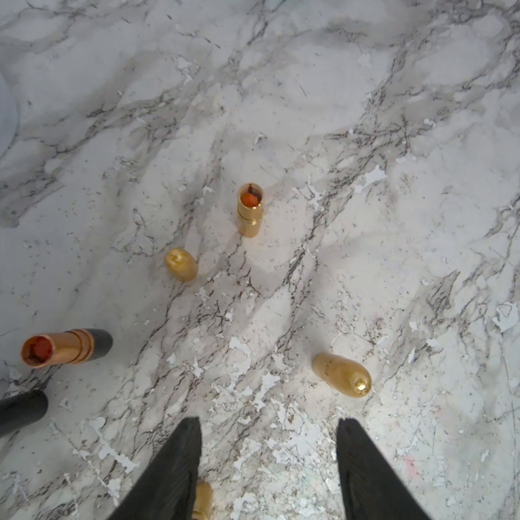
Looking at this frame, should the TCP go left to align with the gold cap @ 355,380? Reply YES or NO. NO
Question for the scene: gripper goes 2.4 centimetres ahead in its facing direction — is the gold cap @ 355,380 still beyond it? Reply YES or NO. YES
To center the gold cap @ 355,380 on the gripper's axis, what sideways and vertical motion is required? 4.8 centimetres right, then 3.3 centimetres down
